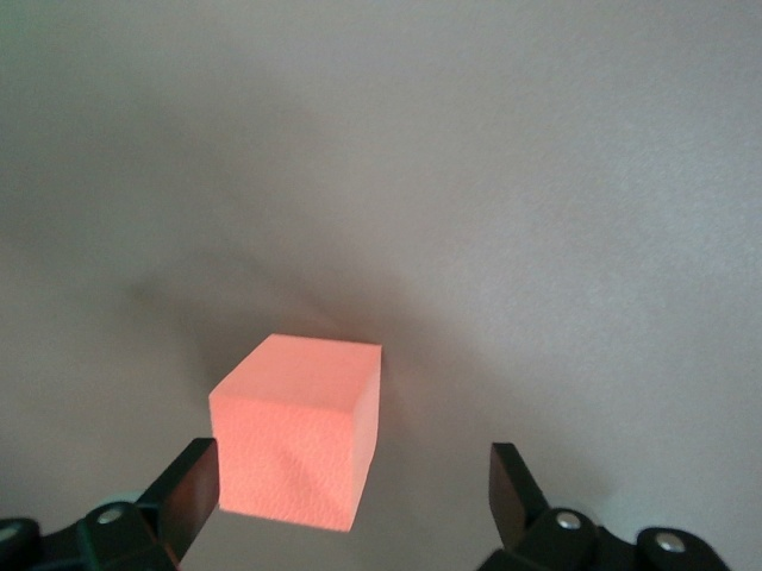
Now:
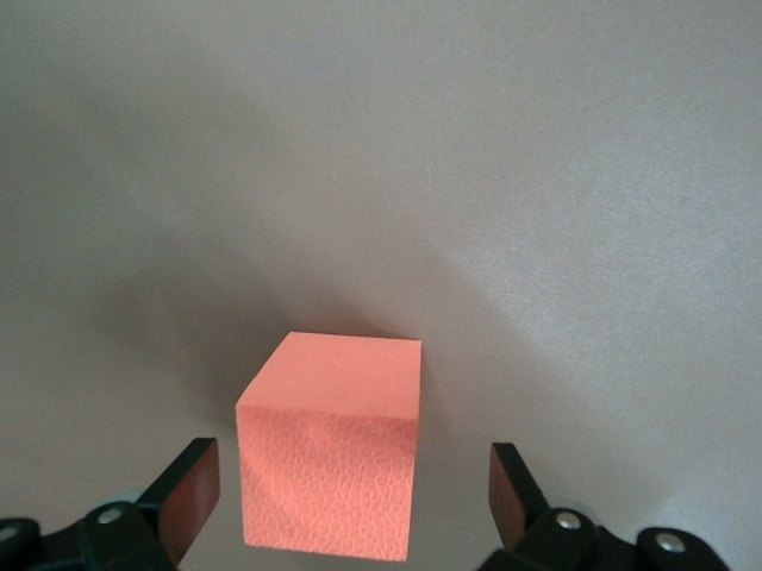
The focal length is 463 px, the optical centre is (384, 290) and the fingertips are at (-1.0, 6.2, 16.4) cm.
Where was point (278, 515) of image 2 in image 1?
[245, 486]
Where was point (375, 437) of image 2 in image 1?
[319, 425]
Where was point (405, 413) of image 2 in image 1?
[346, 407]
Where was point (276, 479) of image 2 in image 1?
[242, 457]
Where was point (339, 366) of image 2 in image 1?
[303, 366]
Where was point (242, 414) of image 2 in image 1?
[214, 402]
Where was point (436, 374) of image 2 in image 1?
[395, 375]
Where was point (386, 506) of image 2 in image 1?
[331, 483]
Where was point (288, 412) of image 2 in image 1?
[251, 402]
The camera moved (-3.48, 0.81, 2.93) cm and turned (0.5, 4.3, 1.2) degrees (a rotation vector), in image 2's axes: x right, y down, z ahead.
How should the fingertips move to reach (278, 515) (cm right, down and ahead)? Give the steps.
Match in image 1: (245, 486)
Lens distortion: small
Without the rotation = (245, 486) rotated by (-0.5, -4.3, -1.2) degrees = (210, 499)
Disparity in x = 210 - 278 = -68 px
Pixels from centre = 210 - 384 = -174 px
Depth = (focal length * move right - pixels from centre * move ahead) / disparity = (463 * (-3.48) - (-174) * 2.93) / (-68) = (-1611.24 - (-509.82)) / (-68) = -1101.42 / (-68) = 16.2 cm
Right of the camera ~ -3.8 cm
Down from the camera ~ 8.0 cm
From the fingertips = (right, down, depth) - fingertips = (-3.8, 8.0, 16.2) - (-1.0, 6.2, 16.4) = (-2.8, 1.8, -0.2) cm
Would the fingertips close on that exact spot? maybe
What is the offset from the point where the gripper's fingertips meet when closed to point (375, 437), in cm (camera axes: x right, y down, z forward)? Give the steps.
Match in image 1: (319, 425)
Lens distortion: small
Without the rotation = (319, 425) rotated by (-0.5, -4.3, -1.2) degrees = (286, 433)
Disparity in x = 286 - 375 = -89 px
Pixels from centre = 286 - 384 = -98 px
Depth = (focal length * move right - pixels from centre * move ahead) / disparity = (463 * (-3.48) - (-98) * 2.93) / (-89) = (-1611.24 - (-287.14)) / (-89) = -1324.1 / (-89) = 14.9 cm
Right of the camera = (x - centre x) * depth / focal length = (375 - 384) * 14.9 / 463 = -0.3 cm
Down from the camera = (y - centre y) * depth / focal length = (437 - 290) * 14.9 / 463 = 4.7 cm
From the fingertips = (right, down, depth) - fingertips = (-0.3, 4.7, 14.9) - (-1.0, 6.2, 16.4) = (0.7, -1.5, -1.5) cm
Would the fingertips close on that exact spot? maybe
